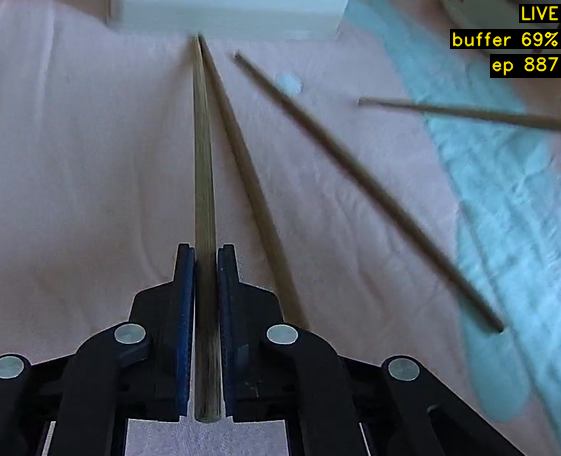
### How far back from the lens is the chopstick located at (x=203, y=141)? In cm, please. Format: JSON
{"answer_cm": 18.7}

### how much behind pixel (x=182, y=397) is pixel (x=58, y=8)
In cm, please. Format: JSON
{"answer_cm": 15.2}

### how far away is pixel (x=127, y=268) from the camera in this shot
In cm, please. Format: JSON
{"answer_cm": 15.0}

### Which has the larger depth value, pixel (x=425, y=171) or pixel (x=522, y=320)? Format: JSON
{"answer": "pixel (x=425, y=171)"}

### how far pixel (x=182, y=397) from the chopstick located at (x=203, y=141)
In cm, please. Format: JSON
{"answer_cm": 13.9}

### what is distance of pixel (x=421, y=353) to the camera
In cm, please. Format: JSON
{"answer_cm": 17.2}

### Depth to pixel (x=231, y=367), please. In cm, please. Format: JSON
{"answer_cm": 7.9}

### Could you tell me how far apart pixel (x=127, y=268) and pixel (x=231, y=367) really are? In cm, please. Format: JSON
{"answer_cm": 8.9}

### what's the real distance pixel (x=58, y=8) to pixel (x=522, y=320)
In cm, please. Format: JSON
{"answer_cm": 38.0}

